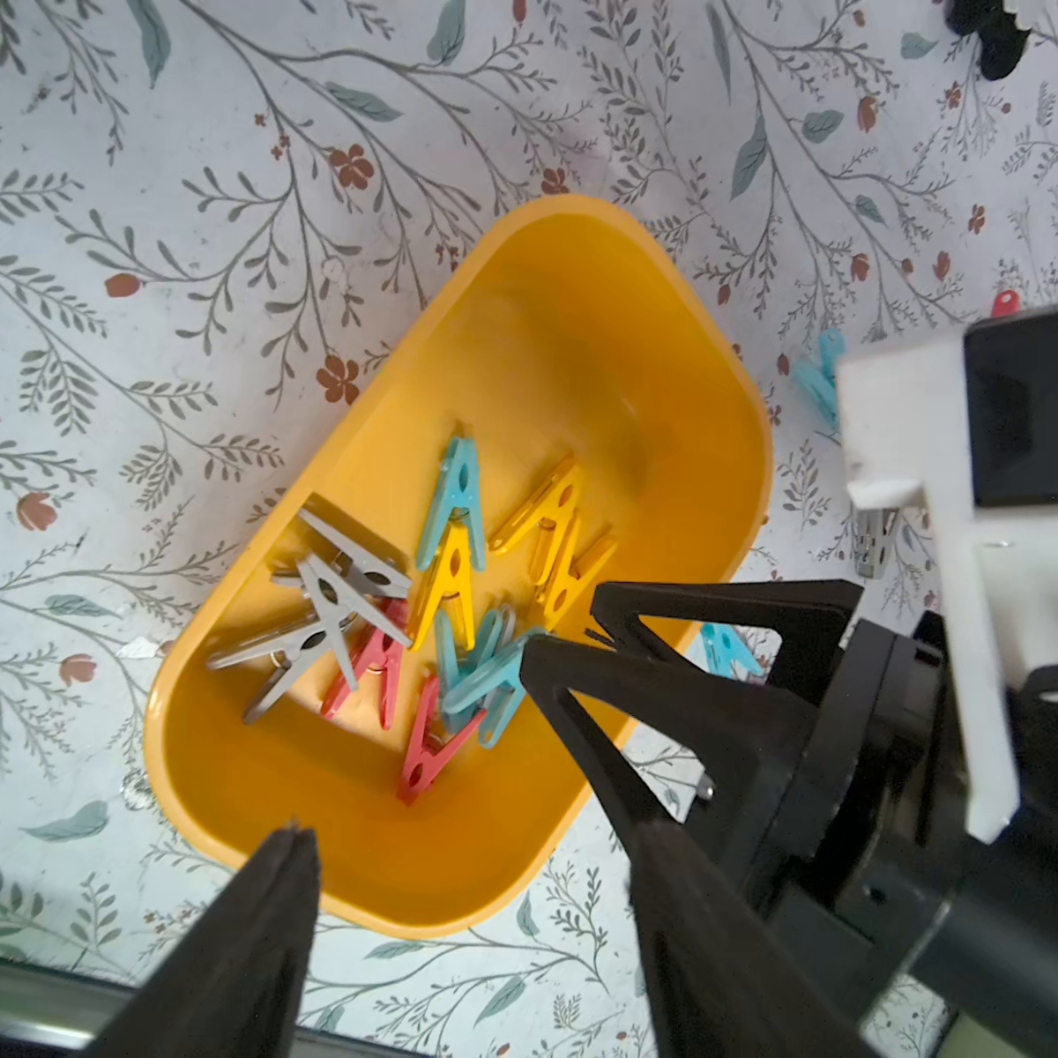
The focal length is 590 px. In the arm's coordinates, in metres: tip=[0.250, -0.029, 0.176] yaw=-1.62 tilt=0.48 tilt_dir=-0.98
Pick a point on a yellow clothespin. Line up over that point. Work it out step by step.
Yellow clothespin: at (451, 570)
Going straight down, the gripper lands at: (344, 599)
Gap right in the picture: about 0.048 m
Gap up in the picture: about 0.000 m
Picture right, in the arm's axes = (cos(yaw), sin(yaw)) = (cos(-1.62), sin(-1.62)) = (-0.049, -0.999)
Picture up, in the arm's axes = (-sin(yaw), cos(yaw)) = (0.999, -0.049)
Move = gap right * picture right + gap up * picture up = 0.048 * (-0.049, -0.999) + 0.000 * (0.999, -0.049) = (-0.002, -0.048) m
Target = tip + move = (0.250, -0.029) + (-0.002, -0.048) = (0.248, -0.077) m
Distance to move = sqrt((-0.002)^2 + (-0.048)^2) = 0.048 m
Lined up already (within 0.02 m)? 0.048 >= 0.02, so no
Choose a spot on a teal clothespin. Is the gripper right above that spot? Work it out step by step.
Teal clothespin: at (457, 487)
Going straight down, the gripper lands at: (344, 599)
Gap right in the picture: about 0.049 m
Gap up in the picture: about 0.035 m
Picture right, in the arm's axes = (cos(yaw), sin(yaw)) = (cos(-1.62), sin(-1.62)) = (-0.049, -0.999)
Picture up, in the arm's axes = (-sin(yaw), cos(yaw)) = (0.999, -0.049)
Move = gap right * picture right + gap up * picture up = 0.049 * (-0.049, -0.999) + 0.035 * (0.999, -0.049) = (0.033, -0.051) m
Target = tip + move = (0.250, -0.029) + (0.033, -0.051) = (0.283, -0.080) m
Distance to move = sqrt(0.033^2 + (-0.051)^2) = 0.061 m
Lined up (within 0.02 m)? 0.061 >= 0.02, so no
